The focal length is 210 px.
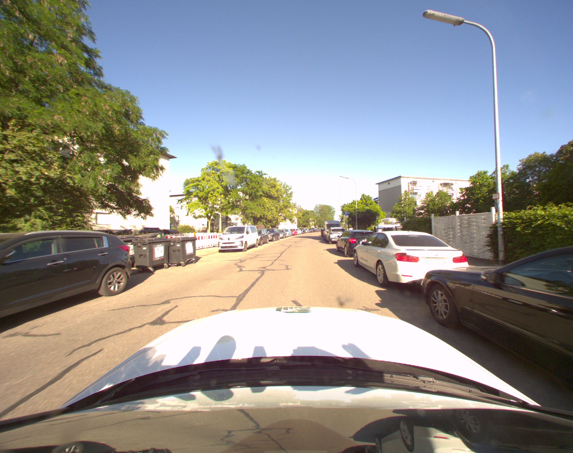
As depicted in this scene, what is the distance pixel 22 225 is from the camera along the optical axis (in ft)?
24.1

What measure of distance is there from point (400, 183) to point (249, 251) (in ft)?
208

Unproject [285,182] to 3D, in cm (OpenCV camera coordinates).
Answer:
(-158, -1365, 7007)

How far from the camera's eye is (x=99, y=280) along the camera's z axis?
4.99 m

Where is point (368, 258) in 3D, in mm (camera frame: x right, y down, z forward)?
(2447, 1022, 6759)

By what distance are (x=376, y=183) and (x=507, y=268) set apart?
258 ft

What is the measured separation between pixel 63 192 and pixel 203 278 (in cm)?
674

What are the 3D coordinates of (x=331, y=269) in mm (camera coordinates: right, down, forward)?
(1480, 1584, 7804)

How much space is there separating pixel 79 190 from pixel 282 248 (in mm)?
11068

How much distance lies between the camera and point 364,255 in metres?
7.09

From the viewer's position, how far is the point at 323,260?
9.94 meters

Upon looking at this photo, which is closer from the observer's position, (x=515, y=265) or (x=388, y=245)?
(x=515, y=265)

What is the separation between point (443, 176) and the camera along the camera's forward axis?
67.9 meters

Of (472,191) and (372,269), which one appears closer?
(372,269)

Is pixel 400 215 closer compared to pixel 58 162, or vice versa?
pixel 58 162

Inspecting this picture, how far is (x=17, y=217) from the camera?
7.43 m

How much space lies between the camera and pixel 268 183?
56235 millimetres

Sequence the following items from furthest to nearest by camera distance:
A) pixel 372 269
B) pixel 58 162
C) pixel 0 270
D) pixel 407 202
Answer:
pixel 407 202
pixel 58 162
pixel 372 269
pixel 0 270

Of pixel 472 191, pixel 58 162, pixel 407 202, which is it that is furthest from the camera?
pixel 407 202

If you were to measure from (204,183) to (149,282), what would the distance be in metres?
35.8

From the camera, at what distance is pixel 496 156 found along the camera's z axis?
7425 mm

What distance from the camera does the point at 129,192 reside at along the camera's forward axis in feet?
37.5

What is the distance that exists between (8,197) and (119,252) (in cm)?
542
